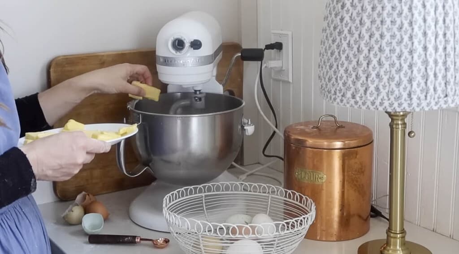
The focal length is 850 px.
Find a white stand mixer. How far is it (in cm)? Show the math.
Location: (183, 75)
Opposite edges: (153, 230), (201, 13)
Size in the image = √((201 - 153)² + (230 - 13)²) = 222 px
Real size ≈ 42.7 cm
Distance from the camera = focal length · real size / size in the image = 850 · 42.7 / 222 = 163.5 cm
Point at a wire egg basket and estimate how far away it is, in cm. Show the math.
Location: (241, 206)
Opposite edges: (164, 215), (313, 219)
Size in the image = √((313 - 164)² + (219 - 215)²) = 149 px
Real size ≈ 26.8 cm
Distance from the camera = focal length · real size / size in the image = 850 · 26.8 / 149 = 152.9 cm
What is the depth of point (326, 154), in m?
1.50
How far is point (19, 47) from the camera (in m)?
1.70
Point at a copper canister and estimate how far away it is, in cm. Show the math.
Location: (331, 175)
Opposite edges: (320, 118), (348, 239)
Size in the image = √((348 - 320)² + (239 - 118)²) = 124 px
Real size ≈ 22.2 cm
Distance from the camera = focal length · real size / size in the image = 850 · 22.2 / 124 = 152.2 cm
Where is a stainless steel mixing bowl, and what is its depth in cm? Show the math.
Location: (185, 137)
Opposite edges: (117, 148), (243, 127)
Size in the image = √((243 - 117)² + (148 - 127)²) = 128 px
Real size ≈ 24.1 cm
Distance from the camera = focal length · real size / size in the image = 850 · 24.1 / 128 = 160.0 cm
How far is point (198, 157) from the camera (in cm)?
159.6
